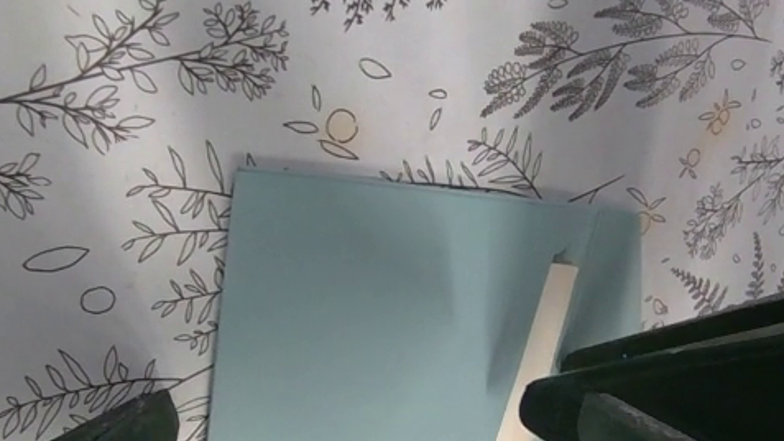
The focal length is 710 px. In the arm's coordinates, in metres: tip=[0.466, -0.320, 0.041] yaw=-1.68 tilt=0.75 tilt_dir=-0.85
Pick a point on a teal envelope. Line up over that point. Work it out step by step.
Teal envelope: at (383, 272)
Going straight down, the gripper lands at: (313, 367)
Offset right in the image ≈ 0.019 m
Offset up in the image ≈ 0.021 m
Image right, in the arm's axes = (cos(yaw), sin(yaw)) = (cos(-1.68), sin(-1.68)) = (-0.109, -0.994)
Image up, in the arm's axes = (-sin(yaw), cos(yaw)) = (0.994, -0.109)
Move = offset right × image right + offset up × image up = 0.019 × (-0.109, -0.994) + 0.021 × (0.994, -0.109) = (0.019, -0.021) m
Target = tip + move = (0.466, -0.320) + (0.019, -0.021) = (0.485, -0.341) m
Distance to move = √(0.019² + (-0.021)²) = 0.028 m
Already lined up (within 0.02 m)? 0.028 ≥ 0.02, so no
